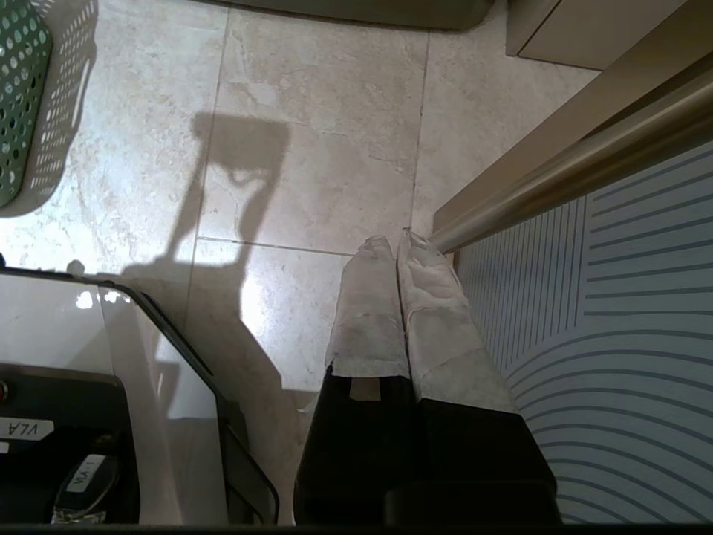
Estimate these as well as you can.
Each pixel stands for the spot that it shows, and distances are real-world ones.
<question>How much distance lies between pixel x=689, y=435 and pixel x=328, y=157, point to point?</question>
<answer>about 65.3cm</answer>
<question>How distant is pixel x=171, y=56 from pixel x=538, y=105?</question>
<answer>about 62.7cm</answer>
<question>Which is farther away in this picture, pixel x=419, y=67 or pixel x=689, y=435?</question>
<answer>pixel x=419, y=67</answer>
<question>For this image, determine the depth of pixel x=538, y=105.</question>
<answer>about 82.7cm</answer>
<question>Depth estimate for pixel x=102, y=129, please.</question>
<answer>about 75.8cm</answer>
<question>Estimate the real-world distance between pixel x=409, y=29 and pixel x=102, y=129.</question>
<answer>about 53.7cm</answer>
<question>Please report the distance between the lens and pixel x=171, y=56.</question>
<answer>about 77.9cm</answer>
